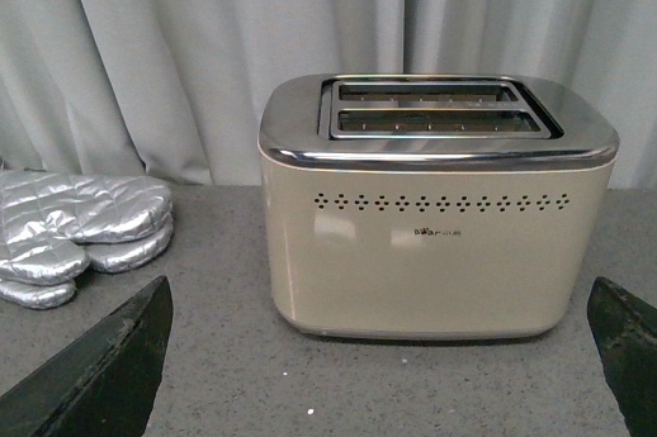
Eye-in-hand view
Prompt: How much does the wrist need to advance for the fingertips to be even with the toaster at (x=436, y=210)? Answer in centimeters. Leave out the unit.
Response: 20.2

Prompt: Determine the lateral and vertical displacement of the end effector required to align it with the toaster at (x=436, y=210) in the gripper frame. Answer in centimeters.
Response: right 6.3, down 11.7

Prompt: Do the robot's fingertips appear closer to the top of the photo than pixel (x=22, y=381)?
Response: yes

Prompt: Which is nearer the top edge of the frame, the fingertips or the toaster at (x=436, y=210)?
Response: the toaster at (x=436, y=210)

